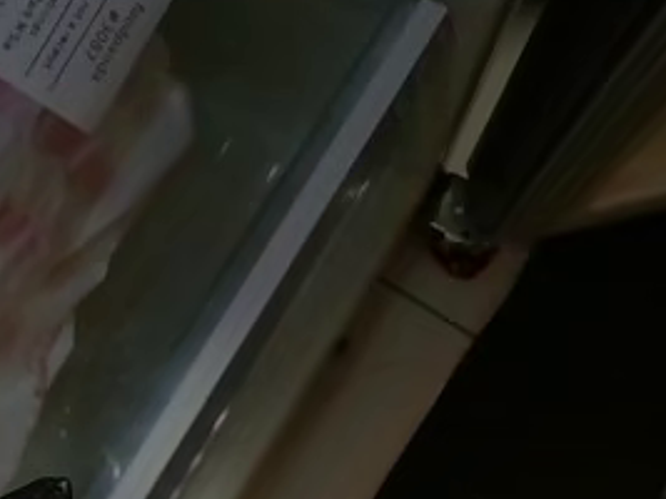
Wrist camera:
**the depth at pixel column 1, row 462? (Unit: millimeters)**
240 mm.

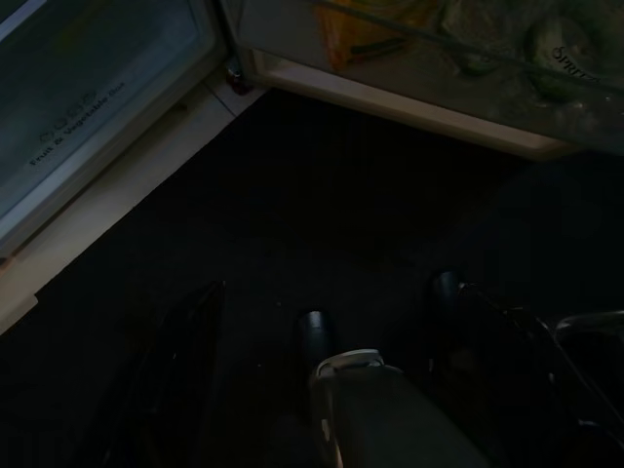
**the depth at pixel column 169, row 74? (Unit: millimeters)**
518 mm.

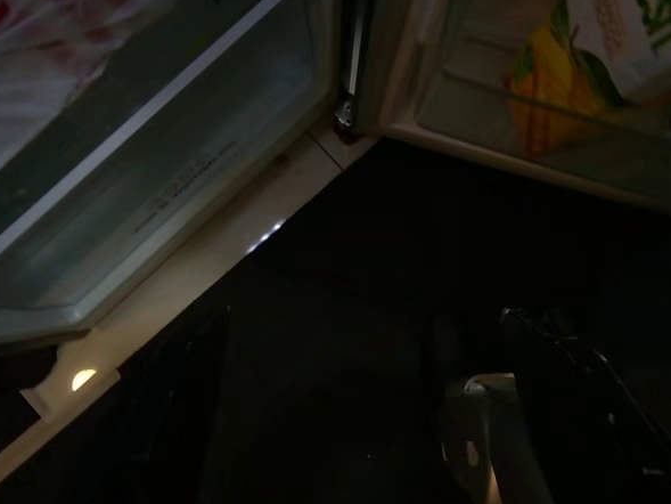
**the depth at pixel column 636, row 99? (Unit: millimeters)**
189 mm.

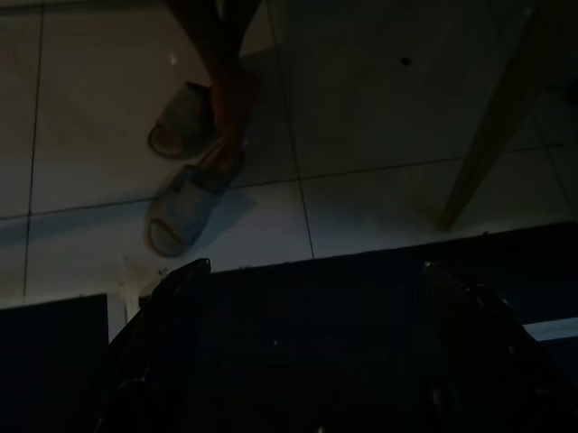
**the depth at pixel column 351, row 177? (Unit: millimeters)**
689 mm.

